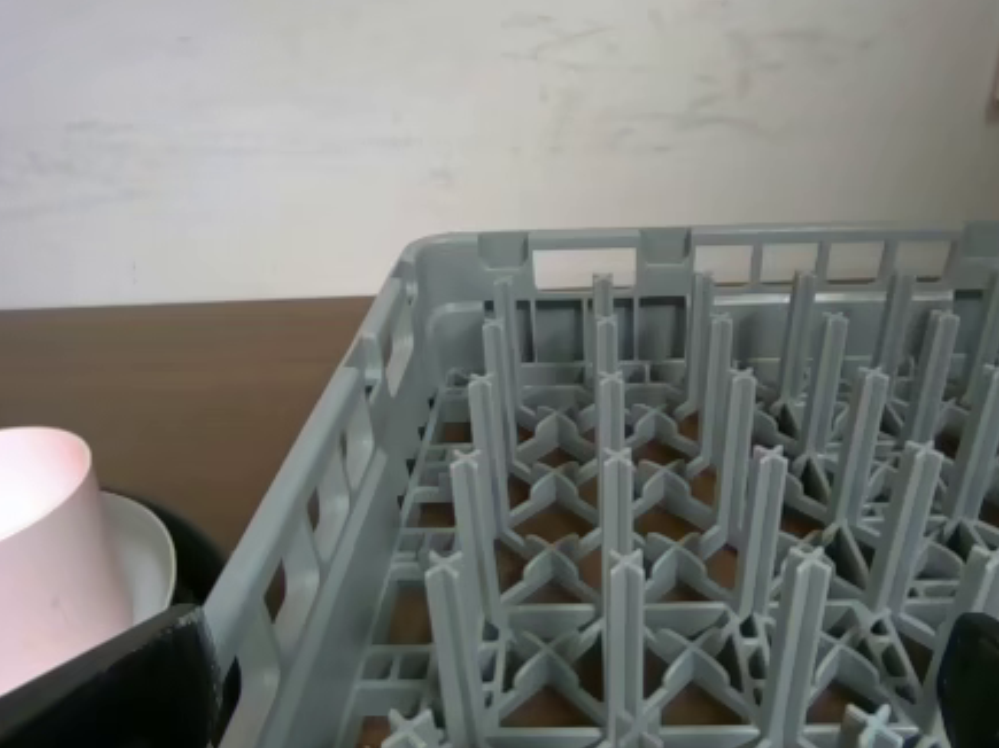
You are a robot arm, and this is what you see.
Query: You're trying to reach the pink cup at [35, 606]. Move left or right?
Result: I'd say left.
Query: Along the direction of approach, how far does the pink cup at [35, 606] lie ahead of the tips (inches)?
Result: 4.9 in.
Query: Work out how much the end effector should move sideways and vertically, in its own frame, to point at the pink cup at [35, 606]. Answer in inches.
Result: You'd move 7.2 in left and 4.2 in down.
